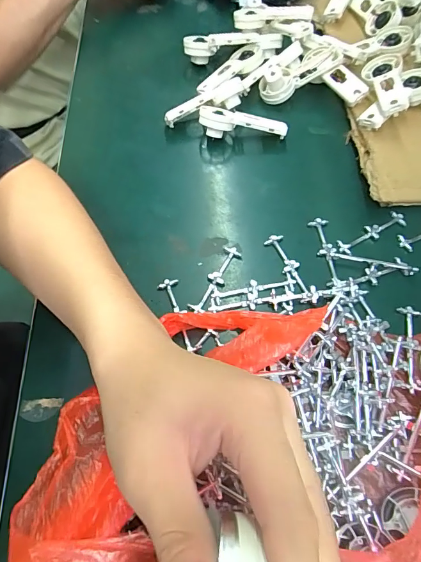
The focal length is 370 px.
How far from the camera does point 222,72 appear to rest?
17.05 inches

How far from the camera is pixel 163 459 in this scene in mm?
142

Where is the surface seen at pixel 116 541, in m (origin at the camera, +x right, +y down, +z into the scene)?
(-0.041, 0.113, 0.161)

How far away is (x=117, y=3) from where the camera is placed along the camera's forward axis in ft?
1.742

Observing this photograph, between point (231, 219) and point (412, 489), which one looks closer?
point (412, 489)

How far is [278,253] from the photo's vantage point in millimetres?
337

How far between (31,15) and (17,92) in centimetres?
13.6

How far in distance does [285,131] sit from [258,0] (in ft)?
0.822

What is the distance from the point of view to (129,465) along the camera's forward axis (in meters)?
0.143

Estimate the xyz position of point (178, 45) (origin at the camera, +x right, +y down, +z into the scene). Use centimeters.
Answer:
(-4.3, -32.1, 50.6)

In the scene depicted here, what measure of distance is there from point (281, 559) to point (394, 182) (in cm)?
33.6

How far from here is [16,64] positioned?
49.2 centimetres

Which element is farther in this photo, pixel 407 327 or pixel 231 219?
pixel 231 219

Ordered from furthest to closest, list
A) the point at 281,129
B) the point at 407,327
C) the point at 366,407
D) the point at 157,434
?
the point at 281,129 > the point at 407,327 > the point at 366,407 > the point at 157,434

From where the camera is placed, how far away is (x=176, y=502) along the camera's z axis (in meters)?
0.133

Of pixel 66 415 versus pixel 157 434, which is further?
pixel 66 415

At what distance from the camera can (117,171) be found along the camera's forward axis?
0.393 m

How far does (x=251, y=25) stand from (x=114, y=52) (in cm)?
19.7

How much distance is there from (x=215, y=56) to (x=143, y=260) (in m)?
0.293

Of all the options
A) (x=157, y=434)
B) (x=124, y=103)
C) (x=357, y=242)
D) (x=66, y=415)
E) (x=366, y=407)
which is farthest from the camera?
(x=124, y=103)

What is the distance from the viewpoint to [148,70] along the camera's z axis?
1.617 ft

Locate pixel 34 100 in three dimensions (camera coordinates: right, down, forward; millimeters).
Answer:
(-279, -287, 589)

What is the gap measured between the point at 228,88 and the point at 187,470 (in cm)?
39.0
